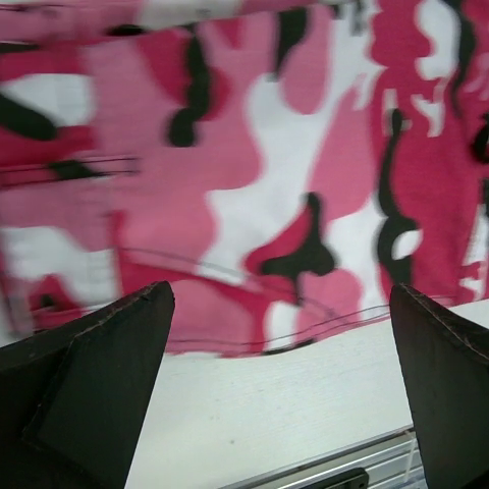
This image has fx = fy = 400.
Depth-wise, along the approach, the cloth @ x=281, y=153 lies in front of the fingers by 0.132 metres.
